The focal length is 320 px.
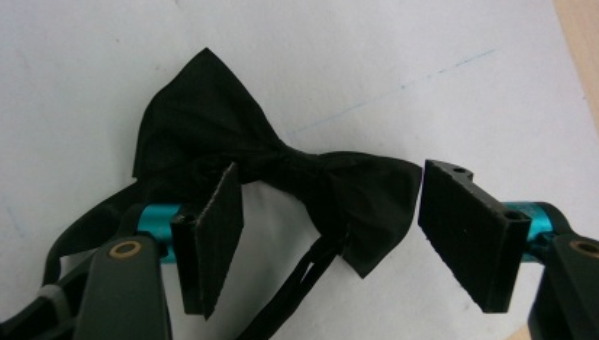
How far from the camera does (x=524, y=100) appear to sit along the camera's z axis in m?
0.158

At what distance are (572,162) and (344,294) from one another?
0.142 metres

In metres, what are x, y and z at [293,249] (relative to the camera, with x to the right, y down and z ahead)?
(-0.002, 0.031, 0.122)

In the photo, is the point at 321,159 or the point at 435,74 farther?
the point at 435,74

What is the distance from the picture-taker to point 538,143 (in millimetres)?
160

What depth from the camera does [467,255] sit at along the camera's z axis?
7.7cm

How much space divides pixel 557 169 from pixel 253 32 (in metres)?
0.165

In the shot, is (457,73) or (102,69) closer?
(102,69)

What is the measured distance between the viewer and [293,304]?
0.319 ft

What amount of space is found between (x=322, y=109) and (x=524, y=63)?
0.114m

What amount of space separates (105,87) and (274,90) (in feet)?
0.194

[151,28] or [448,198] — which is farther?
[151,28]

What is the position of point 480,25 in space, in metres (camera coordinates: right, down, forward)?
(0.088, -0.070, 0.153)

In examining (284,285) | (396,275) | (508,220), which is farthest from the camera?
(396,275)

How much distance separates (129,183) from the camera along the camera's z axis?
105 mm

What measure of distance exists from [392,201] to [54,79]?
11.9 cm

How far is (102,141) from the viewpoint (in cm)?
10.6

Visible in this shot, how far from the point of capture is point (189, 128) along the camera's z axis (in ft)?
0.278

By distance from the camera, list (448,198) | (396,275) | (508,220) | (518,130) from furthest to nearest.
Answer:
(518,130) > (396,275) > (448,198) > (508,220)

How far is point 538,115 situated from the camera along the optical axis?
0.160m

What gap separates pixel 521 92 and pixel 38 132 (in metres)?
0.206

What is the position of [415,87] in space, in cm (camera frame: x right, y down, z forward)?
(5.2, -3.7, 14.1)

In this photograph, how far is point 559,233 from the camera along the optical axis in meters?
0.069
